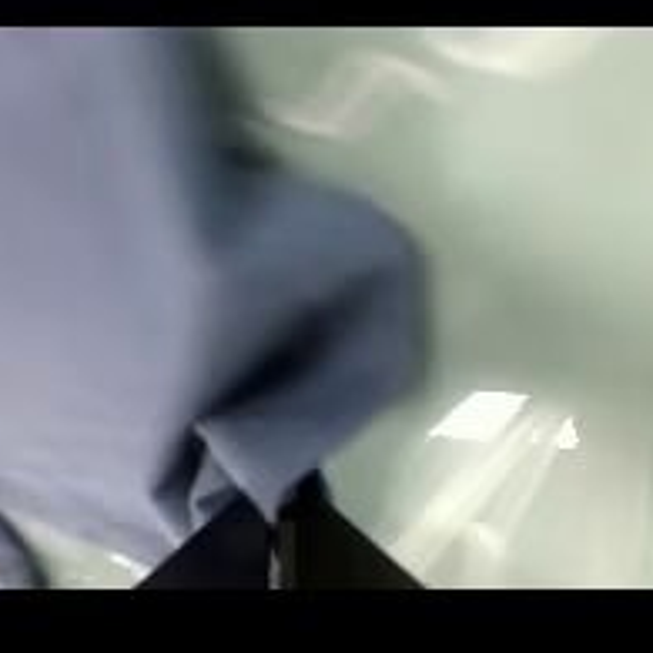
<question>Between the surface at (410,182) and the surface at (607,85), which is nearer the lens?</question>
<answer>The surface at (607,85).</answer>
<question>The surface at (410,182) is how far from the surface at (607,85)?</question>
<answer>0.040 meters.</answer>
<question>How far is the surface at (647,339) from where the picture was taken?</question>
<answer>0.126 meters.</answer>
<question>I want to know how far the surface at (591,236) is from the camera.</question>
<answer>0.122 meters.</answer>
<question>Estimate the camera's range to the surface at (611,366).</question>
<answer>0.134 meters.</answer>
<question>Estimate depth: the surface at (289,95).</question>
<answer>0.150 meters.</answer>
